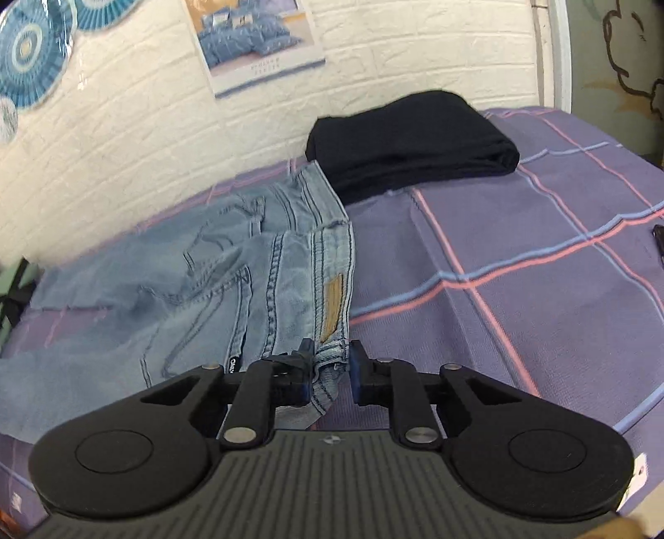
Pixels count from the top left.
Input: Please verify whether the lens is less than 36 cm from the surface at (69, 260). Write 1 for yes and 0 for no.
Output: 0
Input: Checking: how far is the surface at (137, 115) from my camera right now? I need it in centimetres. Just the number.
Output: 44.6
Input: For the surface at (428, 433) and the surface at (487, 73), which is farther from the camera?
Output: surface at (487, 73)
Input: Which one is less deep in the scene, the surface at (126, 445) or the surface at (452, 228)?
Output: surface at (126, 445)
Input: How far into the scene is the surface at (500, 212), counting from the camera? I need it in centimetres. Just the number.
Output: 29.2
